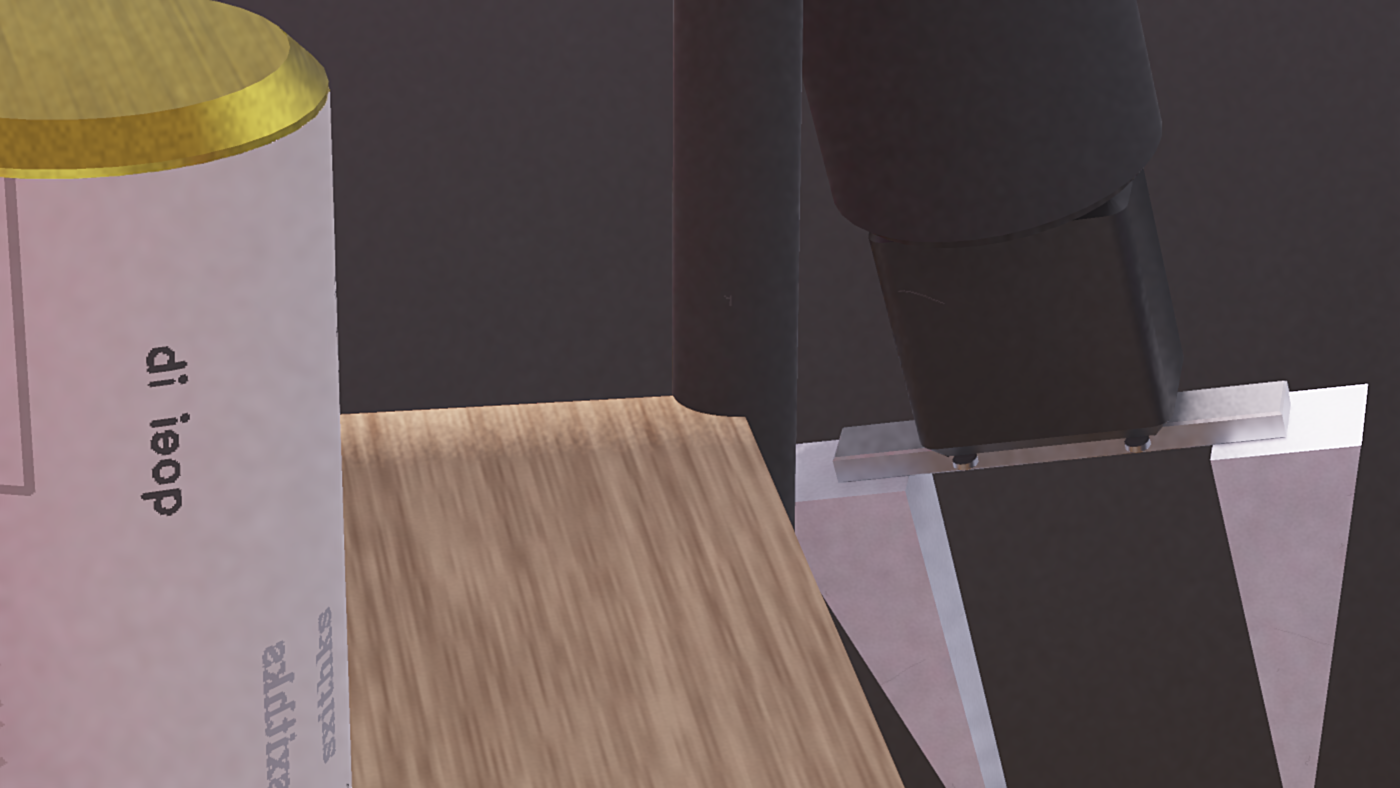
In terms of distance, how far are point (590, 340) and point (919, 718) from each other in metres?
0.210

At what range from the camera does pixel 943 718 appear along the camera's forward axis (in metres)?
0.822

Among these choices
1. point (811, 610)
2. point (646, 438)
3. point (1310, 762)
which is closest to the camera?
point (811, 610)

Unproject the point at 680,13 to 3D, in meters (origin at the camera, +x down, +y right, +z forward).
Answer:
(-0.063, -0.003, 0.665)

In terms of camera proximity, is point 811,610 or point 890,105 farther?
point 890,105

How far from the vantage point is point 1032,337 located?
76.4 centimetres

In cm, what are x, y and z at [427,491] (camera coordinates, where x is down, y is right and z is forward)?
(1.6, -4.4, 65.7)

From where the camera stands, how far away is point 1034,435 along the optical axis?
0.775m

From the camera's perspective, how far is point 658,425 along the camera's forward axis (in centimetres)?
68.3

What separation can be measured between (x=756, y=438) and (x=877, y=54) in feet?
0.257

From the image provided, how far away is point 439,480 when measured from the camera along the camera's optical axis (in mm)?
661

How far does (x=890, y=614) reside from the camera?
810 mm

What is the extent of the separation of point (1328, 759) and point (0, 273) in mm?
659

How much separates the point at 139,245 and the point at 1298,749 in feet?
1.442

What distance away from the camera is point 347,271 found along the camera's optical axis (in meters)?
1.004

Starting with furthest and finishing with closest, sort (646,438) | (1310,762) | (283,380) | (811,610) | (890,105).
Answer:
(1310,762), (890,105), (646,438), (811,610), (283,380)

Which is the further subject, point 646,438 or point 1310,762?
point 1310,762

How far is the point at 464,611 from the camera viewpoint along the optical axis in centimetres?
61.6

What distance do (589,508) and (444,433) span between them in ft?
0.129

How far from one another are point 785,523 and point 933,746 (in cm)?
19.1

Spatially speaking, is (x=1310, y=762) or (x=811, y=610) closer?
(x=811, y=610)

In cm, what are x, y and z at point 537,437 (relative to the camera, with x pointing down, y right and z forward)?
(0.7, -2.7, 67.8)

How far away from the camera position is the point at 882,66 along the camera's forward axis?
28.40 inches
